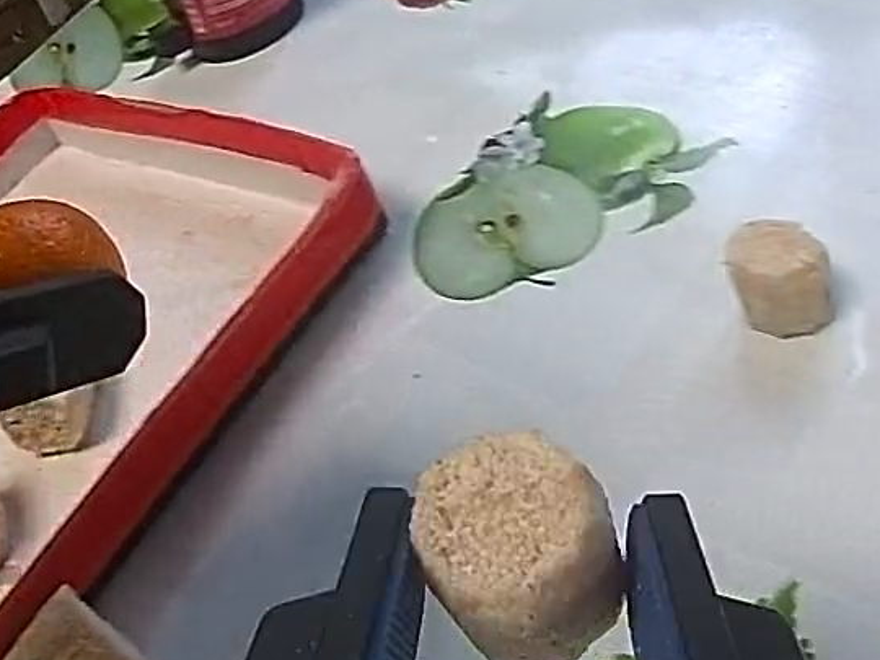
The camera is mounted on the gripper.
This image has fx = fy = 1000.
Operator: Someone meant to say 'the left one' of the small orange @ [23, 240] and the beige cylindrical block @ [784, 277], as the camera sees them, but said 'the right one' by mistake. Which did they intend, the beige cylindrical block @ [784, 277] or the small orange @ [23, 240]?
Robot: the small orange
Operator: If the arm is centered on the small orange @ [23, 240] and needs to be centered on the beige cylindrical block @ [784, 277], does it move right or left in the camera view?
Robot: right
